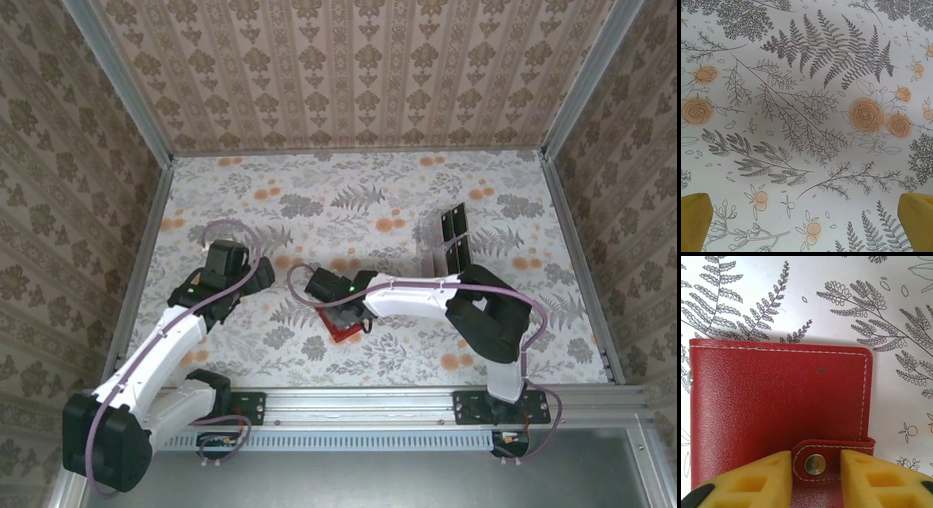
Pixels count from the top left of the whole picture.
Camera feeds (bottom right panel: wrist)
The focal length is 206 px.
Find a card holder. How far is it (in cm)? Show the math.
Position in the image: (776, 408)
Edges: (690, 420), (867, 429)
Size in pixels = √((867 − 690)² + (429 − 420)²) = 177 px
Actual size ≈ 8.0 cm
Depth = focal length × actual size / size in pixels = 206 × 8.0 / 177 = 9.3 cm
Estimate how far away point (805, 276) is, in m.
0.095
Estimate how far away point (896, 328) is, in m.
0.101
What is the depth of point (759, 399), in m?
0.089
